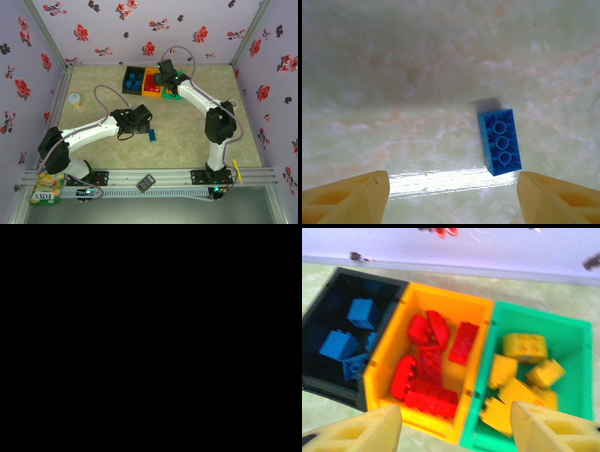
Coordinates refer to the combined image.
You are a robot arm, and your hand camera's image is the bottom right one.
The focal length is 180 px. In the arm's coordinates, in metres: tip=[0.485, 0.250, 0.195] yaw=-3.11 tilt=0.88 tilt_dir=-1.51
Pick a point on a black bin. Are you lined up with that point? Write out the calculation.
Black bin: at (326, 373)
Going straight down, the gripper lands at: (460, 419)
Offset right in the image ≈ -0.211 m
Offset up in the image ≈ 0.073 m
Image right, in the arm's axes = (cos(yaw), sin(yaw)) = (cos(-3.11), sin(-3.11)) = (-1.000, -0.032)
Image up, in the arm's axes = (-sin(yaw), cos(yaw)) = (0.032, -1.000)
Move = offset right * image right + offset up * image up = -0.211 * (-1.000, -0.032) + 0.073 * (0.032, -1.000) = (0.213, -0.066) m
Goal = tip + move = (0.485, 0.250) + (0.213, -0.066) = (0.698, 0.184) m
Length of the move = sqrt(0.213^2 + (-0.066)^2) = 0.223 m
Lined up (within 0.02 m)? 0.223 >= 0.02, so no
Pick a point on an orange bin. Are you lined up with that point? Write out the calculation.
Orange bin: at (442, 305)
Going straight down, the gripper lands at: (460, 419)
Offset right in the image ≈ -0.020 m
Offset up in the image ≈ 0.154 m
Image right, in the arm's axes = (cos(yaw), sin(yaw)) = (cos(-3.11), sin(-3.11)) = (-1.000, -0.032)
Image up, in the arm's axes = (-sin(yaw), cos(yaw)) = (0.032, -1.000)
Move = offset right * image right + offset up * image up = -0.020 * (-1.000, -0.032) + 0.154 * (0.032, -1.000) = (0.025, -0.153) m
Goal = tip + move = (0.485, 0.250) + (0.025, -0.153) = (0.510, 0.097) m
Length of the move = sqrt(0.025^2 + (-0.153)^2) = 0.155 m
Lined up (within 0.02 m)? 0.155 >= 0.02, so no
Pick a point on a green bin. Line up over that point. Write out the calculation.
Green bin: at (577, 382)
Going straight down, the gripper lands at: (460, 419)
Offset right in the image ≈ 0.133 m
Offset up in the image ≈ 0.035 m
Image right, in the arm's axes = (cos(yaw), sin(yaw)) = (cos(-3.11), sin(-3.11)) = (-1.000, -0.032)
Image up, in the arm's axes = (-sin(yaw), cos(yaw)) = (0.032, -1.000)
Move = offset right * image right + offset up * image up = 0.133 * (-1.000, -0.032) + 0.035 * (0.032, -1.000) = (-0.132, -0.039) m
Goal = tip + move = (0.485, 0.250) + (-0.132, -0.039) = (0.353, 0.211) m
Length of the move = sqrt((-0.132)^2 + (-0.039)^2) = 0.138 m
Lined up already (within 0.02 m)? 0.138 >= 0.02, so no
